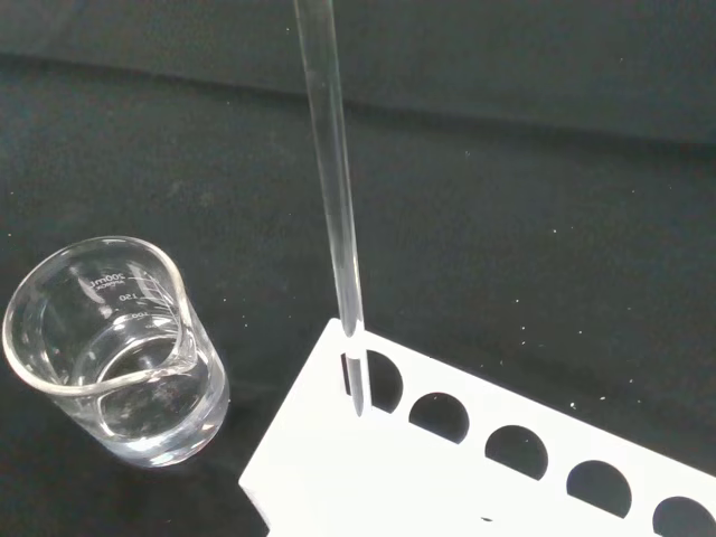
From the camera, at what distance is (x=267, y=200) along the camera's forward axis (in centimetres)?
40.9

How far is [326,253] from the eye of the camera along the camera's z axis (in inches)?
15.25

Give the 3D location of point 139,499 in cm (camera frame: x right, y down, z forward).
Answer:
(-10.2, 10.6, 31.8)

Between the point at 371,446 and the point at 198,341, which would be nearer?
the point at 371,446

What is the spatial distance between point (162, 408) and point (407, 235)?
172 mm

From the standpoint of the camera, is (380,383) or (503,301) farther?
(503,301)

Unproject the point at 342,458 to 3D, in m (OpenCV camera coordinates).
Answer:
(-0.006, 0.065, 0.236)

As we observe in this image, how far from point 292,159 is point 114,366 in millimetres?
170

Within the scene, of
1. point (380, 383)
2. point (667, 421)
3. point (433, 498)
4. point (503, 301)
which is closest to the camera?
point (433, 498)

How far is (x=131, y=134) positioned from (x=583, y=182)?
28.3 cm

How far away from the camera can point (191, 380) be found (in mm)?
292

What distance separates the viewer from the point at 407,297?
370 mm

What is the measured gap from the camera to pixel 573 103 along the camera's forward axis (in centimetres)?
44.0

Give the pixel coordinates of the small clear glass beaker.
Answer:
(118,358)

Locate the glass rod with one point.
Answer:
[332,190]

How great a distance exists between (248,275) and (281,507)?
0.174 metres

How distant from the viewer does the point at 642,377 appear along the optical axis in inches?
13.40

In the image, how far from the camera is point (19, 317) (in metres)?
0.263

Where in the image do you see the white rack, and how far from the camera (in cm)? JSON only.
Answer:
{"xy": [448, 471], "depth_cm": 23.2}

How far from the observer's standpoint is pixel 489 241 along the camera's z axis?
387mm
